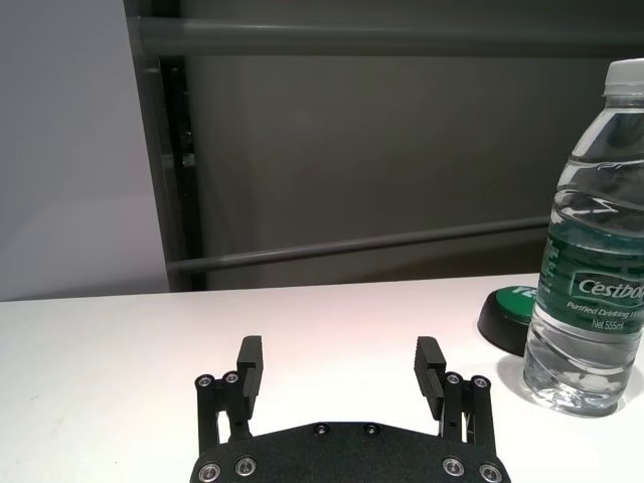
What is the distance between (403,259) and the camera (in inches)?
39.23

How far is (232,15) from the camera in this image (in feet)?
2.410

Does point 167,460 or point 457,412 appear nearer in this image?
point 457,412

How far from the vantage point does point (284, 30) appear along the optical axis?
56.3 centimetres

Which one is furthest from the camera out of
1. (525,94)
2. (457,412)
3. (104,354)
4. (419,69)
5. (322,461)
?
(525,94)

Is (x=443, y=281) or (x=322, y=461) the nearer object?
(x=322, y=461)

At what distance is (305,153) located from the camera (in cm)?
84.2

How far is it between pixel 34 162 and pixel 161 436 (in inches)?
12.83

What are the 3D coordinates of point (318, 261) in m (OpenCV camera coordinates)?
(0.000, 0.048, 0.942)

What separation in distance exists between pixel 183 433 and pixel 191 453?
20 mm

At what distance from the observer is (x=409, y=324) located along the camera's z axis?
39.0cm

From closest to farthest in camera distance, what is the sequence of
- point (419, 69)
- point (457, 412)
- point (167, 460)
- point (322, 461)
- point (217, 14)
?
1. point (322, 461)
2. point (457, 412)
3. point (167, 460)
4. point (217, 14)
5. point (419, 69)

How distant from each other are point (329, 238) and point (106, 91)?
0.592 meters

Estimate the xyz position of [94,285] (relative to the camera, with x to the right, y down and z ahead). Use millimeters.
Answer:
(-270, 53, 470)

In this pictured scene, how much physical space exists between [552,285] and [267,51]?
0.496 metres

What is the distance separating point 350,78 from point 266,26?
0.296 m

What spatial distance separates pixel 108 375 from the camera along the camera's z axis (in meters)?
0.319

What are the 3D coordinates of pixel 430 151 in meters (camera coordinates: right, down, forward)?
(0.258, -0.207, 0.910)

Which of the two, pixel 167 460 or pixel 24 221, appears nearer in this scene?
pixel 167 460

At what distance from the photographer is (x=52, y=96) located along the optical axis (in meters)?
0.395

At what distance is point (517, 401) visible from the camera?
0.937 ft

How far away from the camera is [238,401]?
14.1cm

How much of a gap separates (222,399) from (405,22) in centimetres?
86.3
